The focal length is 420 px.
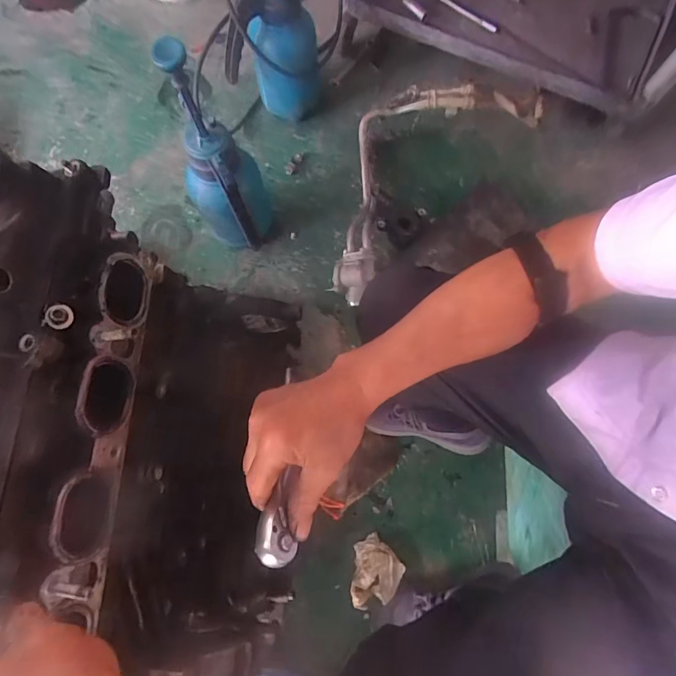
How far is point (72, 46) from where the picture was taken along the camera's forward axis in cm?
101.9

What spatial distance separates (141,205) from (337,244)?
439 mm

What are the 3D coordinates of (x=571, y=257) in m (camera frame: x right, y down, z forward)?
(0.190, -0.065, 0.347)

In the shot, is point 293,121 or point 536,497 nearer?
point 536,497

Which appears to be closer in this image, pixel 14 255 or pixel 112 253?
pixel 14 255

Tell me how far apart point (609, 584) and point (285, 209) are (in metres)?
0.826

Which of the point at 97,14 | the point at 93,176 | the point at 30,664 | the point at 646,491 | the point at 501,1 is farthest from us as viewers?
the point at 97,14

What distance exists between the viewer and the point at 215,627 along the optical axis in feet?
1.404

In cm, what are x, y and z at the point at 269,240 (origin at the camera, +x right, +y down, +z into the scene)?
(-14.6, -20.8, 91.5)

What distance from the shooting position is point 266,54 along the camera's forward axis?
32.16 inches

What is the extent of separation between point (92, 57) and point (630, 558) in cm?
137.4

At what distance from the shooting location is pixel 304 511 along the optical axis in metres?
0.327

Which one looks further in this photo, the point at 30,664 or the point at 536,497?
the point at 536,497

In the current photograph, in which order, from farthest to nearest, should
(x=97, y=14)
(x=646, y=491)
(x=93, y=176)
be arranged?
(x=97, y=14) > (x=646, y=491) > (x=93, y=176)

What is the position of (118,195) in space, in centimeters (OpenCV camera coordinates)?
(-47.8, -30.9, 93.2)

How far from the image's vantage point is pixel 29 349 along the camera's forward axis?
0.954 feet

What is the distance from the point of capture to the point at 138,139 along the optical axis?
38.77 inches

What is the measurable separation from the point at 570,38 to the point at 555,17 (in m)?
0.056

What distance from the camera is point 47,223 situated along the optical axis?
31.5cm

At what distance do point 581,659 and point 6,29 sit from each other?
5.107 ft

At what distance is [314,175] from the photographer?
3.194ft

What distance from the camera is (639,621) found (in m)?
0.349

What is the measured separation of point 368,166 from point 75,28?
0.790 m
